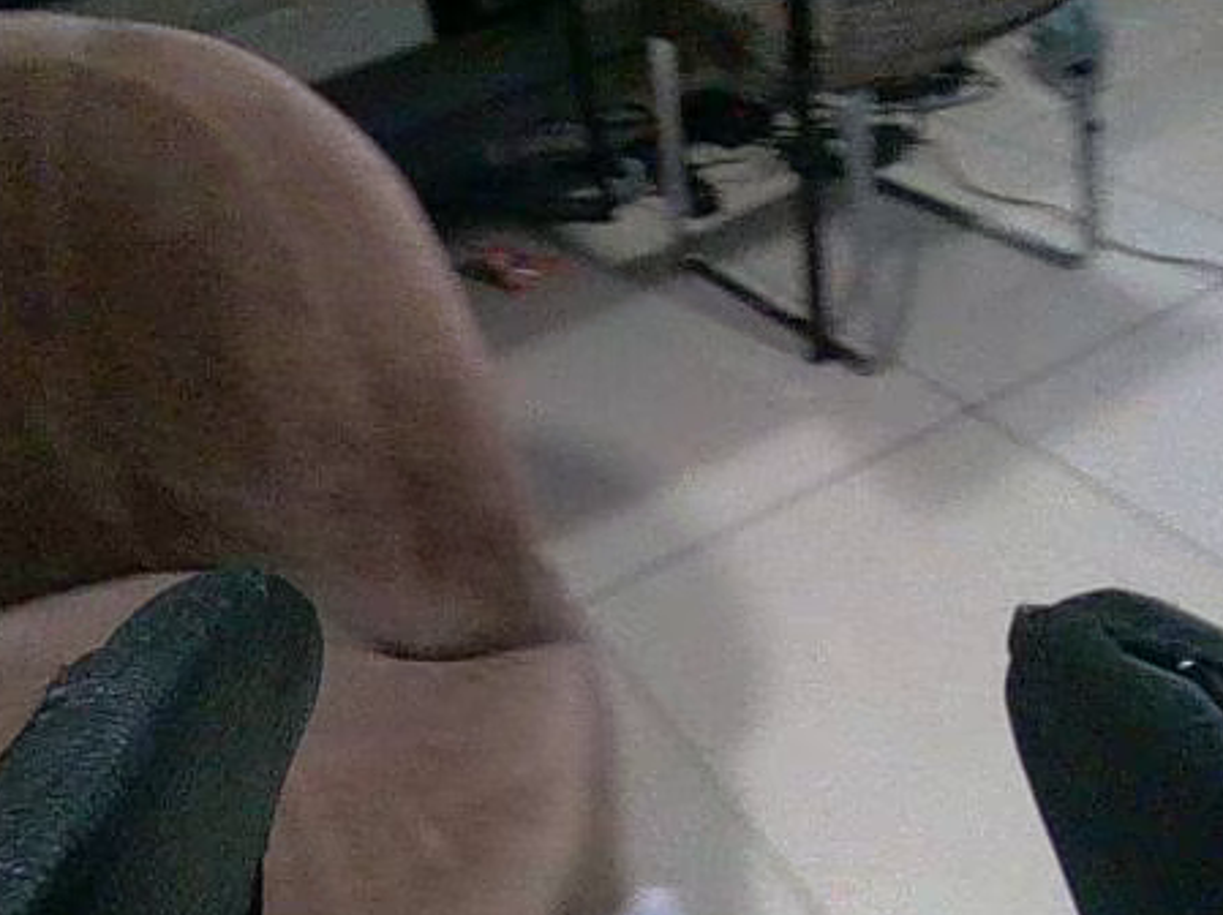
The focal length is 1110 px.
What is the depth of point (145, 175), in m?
0.613
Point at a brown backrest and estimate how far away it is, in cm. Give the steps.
Location: (69, 306)
Opposite edges: (64, 19), (123, 572)
Span in pixels = sqrt((123 - 64)**2 + (572 - 19)**2) = 556 px
True span ~ 34.8 cm
Distance from the camera = focal length * true span / span in pixels = 1110 * 34.8 / 556 = 69.5 cm
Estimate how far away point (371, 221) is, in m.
0.571
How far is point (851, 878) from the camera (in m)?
0.907
